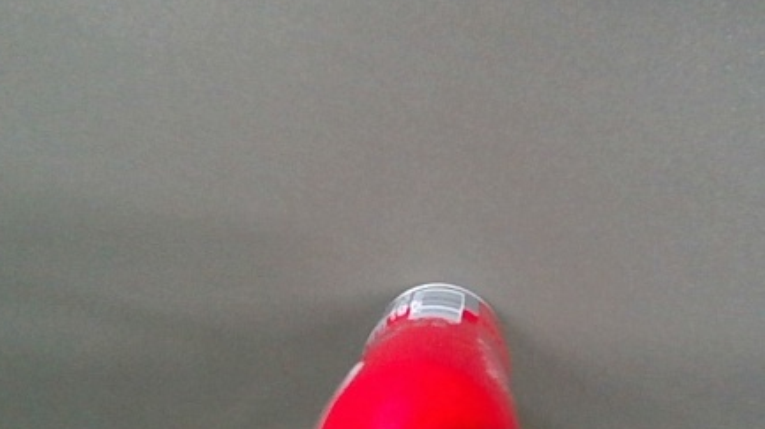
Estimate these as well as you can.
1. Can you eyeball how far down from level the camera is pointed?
84 deg.
